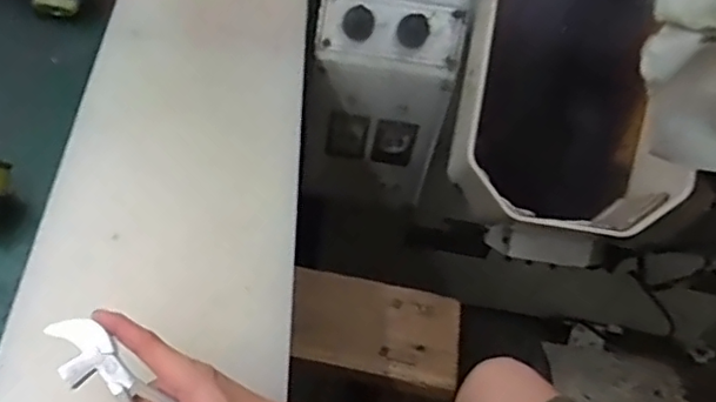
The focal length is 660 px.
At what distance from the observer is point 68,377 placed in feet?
1.447

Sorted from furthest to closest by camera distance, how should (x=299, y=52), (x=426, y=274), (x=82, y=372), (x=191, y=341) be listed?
(x=426, y=274)
(x=299, y=52)
(x=191, y=341)
(x=82, y=372)

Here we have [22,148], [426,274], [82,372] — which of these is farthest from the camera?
[426,274]

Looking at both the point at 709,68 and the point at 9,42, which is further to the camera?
the point at 9,42

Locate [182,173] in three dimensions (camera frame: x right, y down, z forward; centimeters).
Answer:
(-17.6, -2.7, 64.1)

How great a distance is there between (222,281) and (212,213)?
77 millimetres

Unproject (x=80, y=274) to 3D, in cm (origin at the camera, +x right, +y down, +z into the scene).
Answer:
(-25.0, 6.6, 56.0)

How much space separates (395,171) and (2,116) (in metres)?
0.553

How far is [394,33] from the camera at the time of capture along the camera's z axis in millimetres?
876

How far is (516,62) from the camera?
87.9cm

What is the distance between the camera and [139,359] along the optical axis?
1.501ft

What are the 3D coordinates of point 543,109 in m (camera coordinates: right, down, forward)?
(0.230, -0.113, 0.879)

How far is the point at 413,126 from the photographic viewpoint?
954mm

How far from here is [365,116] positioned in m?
0.952

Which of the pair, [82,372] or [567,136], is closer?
[82,372]

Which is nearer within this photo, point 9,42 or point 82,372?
point 82,372

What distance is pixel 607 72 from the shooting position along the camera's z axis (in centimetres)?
86.7

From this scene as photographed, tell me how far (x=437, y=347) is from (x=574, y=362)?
0.579 m

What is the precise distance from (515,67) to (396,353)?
39.6 cm

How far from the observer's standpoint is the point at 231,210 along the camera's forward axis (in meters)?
0.635

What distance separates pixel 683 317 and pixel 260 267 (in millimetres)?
1091

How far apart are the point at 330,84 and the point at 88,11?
342 millimetres

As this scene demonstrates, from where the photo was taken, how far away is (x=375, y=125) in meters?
0.959
